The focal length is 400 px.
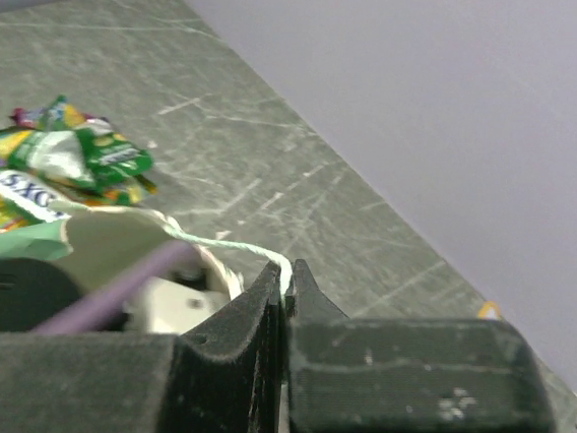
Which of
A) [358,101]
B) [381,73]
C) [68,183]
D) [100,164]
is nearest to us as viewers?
[68,183]

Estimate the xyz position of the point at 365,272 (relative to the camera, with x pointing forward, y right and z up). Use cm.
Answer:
(63.0, 12.2, -8.9)

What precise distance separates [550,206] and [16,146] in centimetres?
66.0

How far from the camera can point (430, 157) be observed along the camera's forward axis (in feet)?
2.04

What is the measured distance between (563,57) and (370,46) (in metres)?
0.26

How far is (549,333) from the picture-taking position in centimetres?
63.9

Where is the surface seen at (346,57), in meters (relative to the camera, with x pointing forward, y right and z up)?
(0.632, 0.093, 0.254)

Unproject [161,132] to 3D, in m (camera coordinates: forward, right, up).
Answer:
(0.630, -0.199, 0.131)

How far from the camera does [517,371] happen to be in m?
0.04

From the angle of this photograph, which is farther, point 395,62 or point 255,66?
point 255,66

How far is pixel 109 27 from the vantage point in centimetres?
70.0

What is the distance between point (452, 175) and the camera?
613 millimetres

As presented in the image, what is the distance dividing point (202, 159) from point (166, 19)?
0.32 meters

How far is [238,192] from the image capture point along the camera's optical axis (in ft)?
2.05

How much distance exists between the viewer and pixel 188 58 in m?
0.73

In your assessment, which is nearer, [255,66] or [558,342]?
[558,342]

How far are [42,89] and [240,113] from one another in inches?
11.76

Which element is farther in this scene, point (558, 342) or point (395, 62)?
point (558, 342)

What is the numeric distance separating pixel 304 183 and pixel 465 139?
0.26 metres

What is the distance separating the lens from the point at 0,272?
0.527 feet

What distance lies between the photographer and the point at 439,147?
0.60 meters

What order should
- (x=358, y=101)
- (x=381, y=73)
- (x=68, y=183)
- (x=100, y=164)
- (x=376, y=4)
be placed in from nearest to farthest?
(x=68, y=183)
(x=100, y=164)
(x=376, y=4)
(x=381, y=73)
(x=358, y=101)

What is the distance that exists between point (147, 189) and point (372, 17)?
39.6 centimetres
